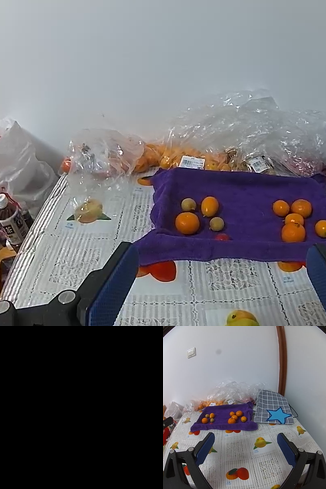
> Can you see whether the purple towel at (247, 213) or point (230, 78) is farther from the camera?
point (230, 78)
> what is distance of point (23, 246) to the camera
approx. 15.5 in
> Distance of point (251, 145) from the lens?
approx. 23.0 in
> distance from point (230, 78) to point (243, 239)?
approx. 15.6 in
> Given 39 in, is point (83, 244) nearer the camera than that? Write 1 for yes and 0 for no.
1
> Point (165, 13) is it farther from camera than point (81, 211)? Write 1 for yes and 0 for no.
1
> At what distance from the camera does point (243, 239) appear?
approx. 15.6 in
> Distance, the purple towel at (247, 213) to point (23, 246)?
approx. 17.1 in
